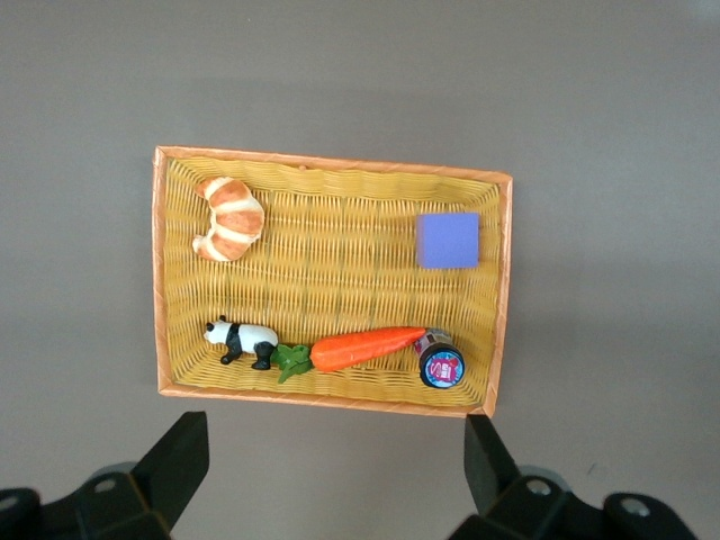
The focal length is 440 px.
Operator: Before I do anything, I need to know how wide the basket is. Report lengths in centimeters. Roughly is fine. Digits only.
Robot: 28
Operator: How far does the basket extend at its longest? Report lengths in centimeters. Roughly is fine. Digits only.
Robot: 40
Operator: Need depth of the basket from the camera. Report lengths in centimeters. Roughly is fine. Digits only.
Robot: 55
